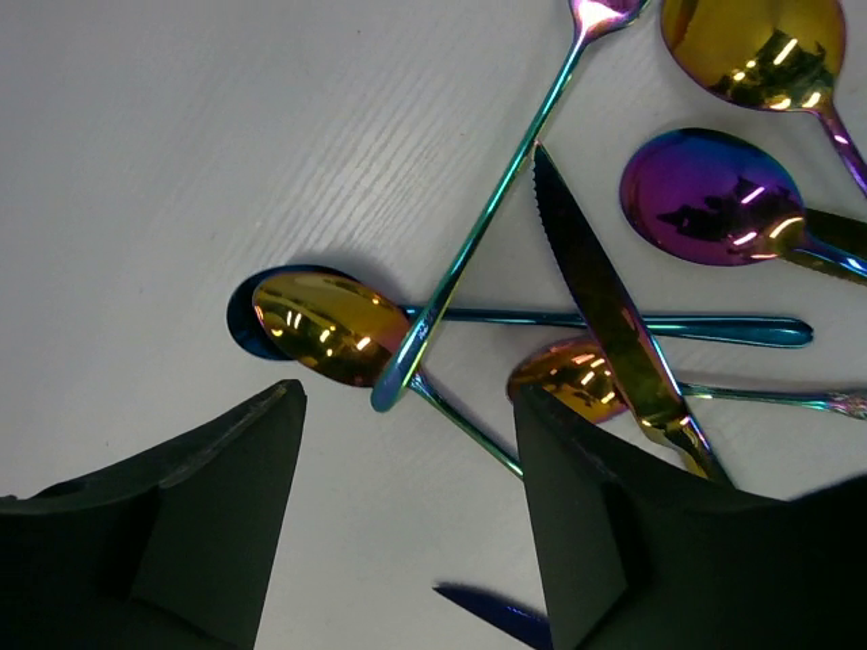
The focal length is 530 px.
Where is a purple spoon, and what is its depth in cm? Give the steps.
Pixel: (706, 195)
Opposite edges: (739, 264), (754, 146)
Apparent size = √((754 - 739)² + (264 - 146)²) = 119 px
Real size ≈ 3.6 cm
Depth = focal length · real size / apparent size = 530 · 3.6 / 119 = 16.0 cm
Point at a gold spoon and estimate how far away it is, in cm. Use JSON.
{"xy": [332, 324], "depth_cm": 18.6}
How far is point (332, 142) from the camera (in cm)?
19.1
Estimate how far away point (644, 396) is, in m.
0.192
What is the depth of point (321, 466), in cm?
23.8
